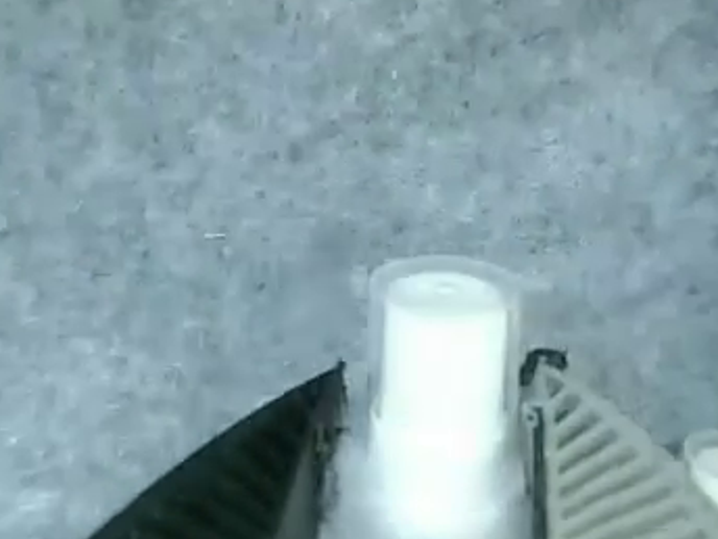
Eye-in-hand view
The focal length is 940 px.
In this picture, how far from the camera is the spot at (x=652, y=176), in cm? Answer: 13.9 cm
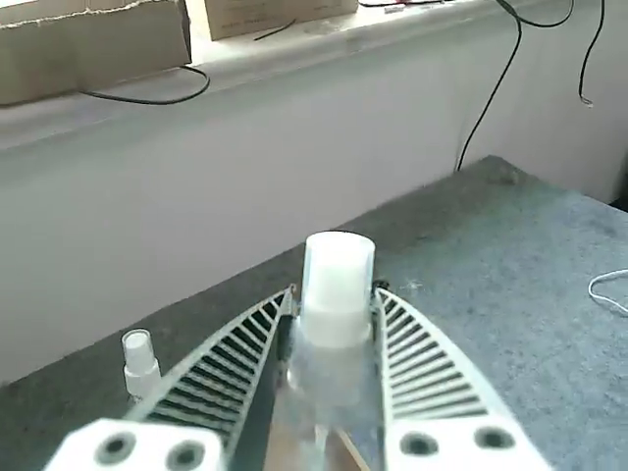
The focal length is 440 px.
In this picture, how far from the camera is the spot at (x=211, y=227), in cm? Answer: 50.7 cm
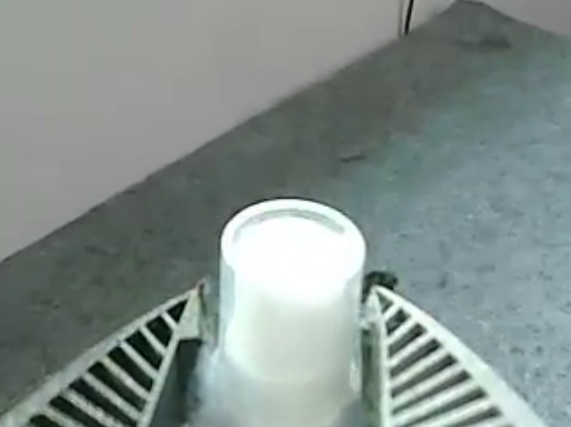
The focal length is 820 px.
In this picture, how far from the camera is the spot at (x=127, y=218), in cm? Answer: 55.0 cm
